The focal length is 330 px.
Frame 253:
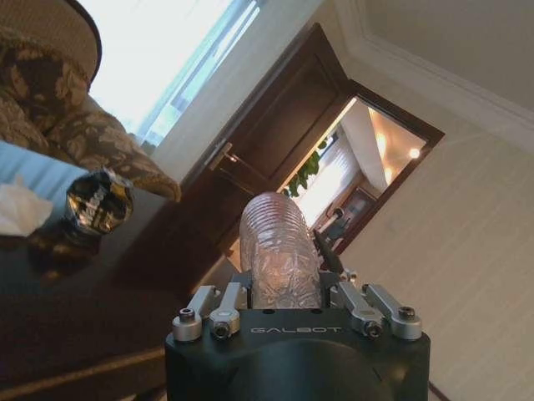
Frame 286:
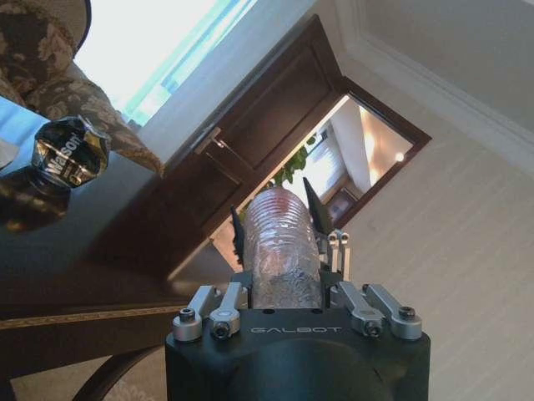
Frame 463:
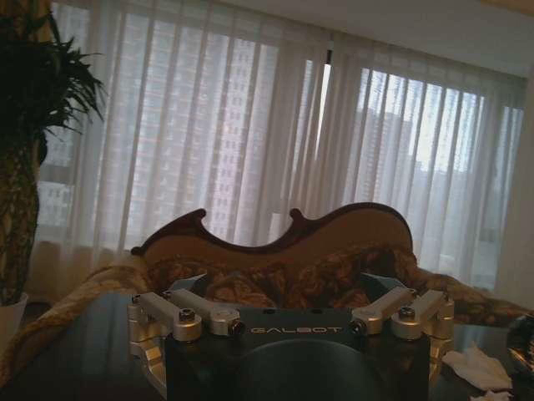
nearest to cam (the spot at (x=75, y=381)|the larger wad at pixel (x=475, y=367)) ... the spot at (x=75, y=381)
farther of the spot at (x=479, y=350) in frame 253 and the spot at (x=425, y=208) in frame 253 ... the spot at (x=425, y=208) in frame 253
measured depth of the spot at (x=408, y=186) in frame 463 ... 2.75 m
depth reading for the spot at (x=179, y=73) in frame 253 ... 2.89 m
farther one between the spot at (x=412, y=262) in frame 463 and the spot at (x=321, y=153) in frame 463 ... the spot at (x=321, y=153) in frame 463
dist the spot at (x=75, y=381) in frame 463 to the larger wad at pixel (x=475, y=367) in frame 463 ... 0.56 m
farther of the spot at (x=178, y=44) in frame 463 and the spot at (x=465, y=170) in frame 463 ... the spot at (x=465, y=170) in frame 463
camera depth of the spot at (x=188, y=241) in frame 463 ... 1.82 m
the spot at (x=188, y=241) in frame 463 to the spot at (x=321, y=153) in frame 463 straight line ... 1.31 m
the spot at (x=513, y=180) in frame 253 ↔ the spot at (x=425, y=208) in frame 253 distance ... 0.58 m
